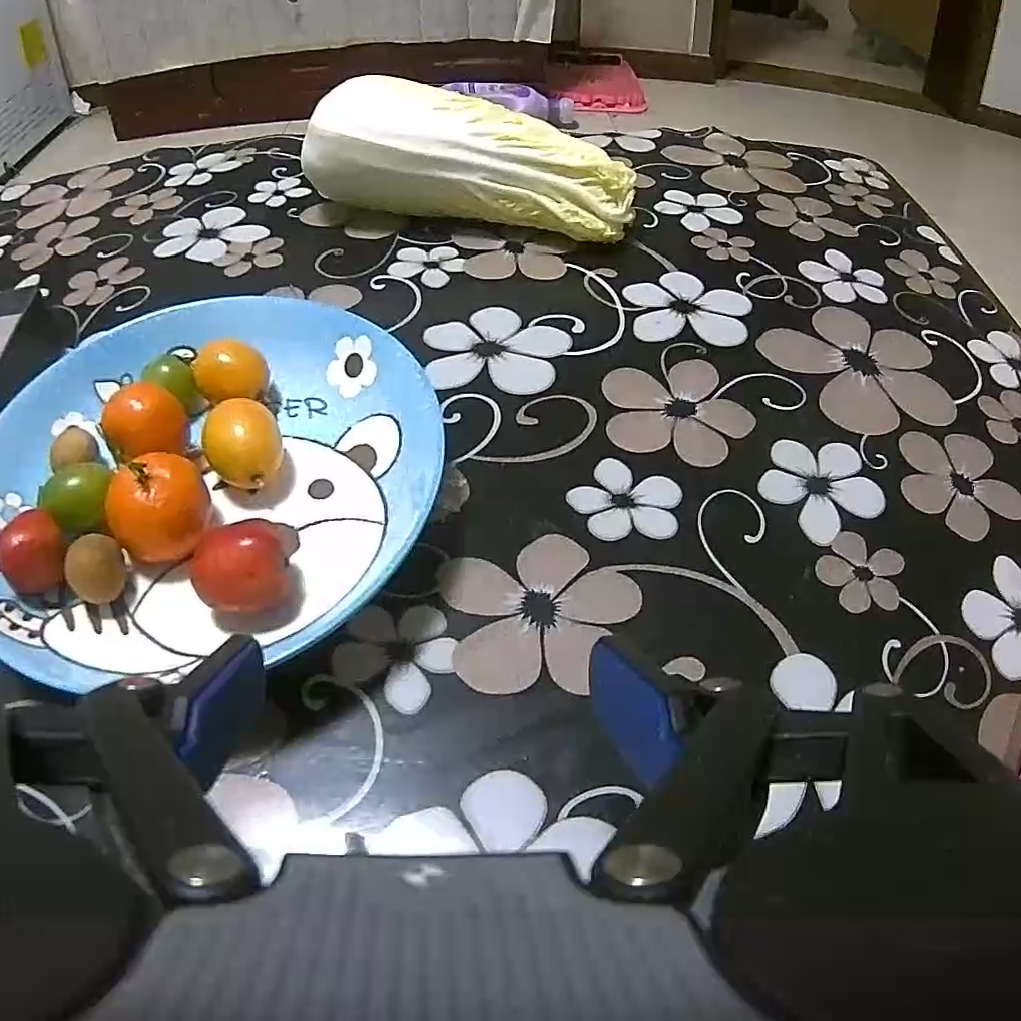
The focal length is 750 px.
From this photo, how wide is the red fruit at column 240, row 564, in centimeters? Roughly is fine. Approximately 3 centimeters
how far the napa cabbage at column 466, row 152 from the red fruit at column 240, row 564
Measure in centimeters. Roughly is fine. Approximately 28 centimeters
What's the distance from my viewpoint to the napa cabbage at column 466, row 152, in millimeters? Approximately 399 millimeters
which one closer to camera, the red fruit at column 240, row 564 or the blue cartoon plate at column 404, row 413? The red fruit
